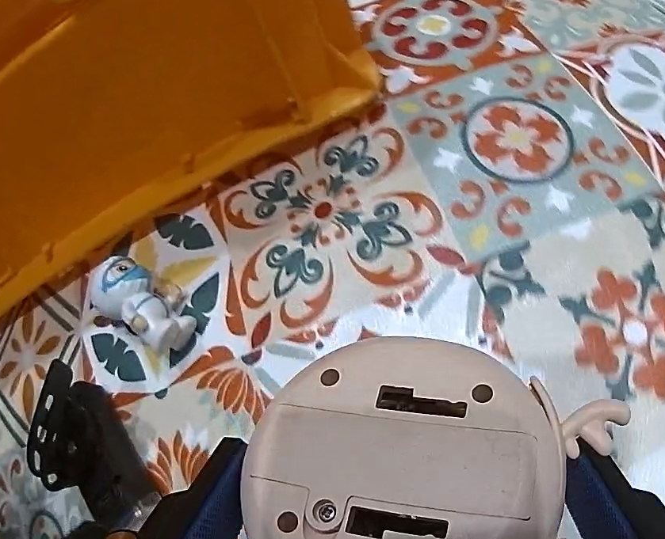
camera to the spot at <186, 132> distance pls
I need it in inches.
about 8.5 inches
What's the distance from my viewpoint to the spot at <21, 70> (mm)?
about 145 millimetres
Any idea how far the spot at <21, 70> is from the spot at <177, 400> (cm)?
about 14.7 centimetres
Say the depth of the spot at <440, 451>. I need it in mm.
about 89 millimetres
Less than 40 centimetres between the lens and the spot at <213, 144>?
yes
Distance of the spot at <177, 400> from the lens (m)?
about 0.193 metres
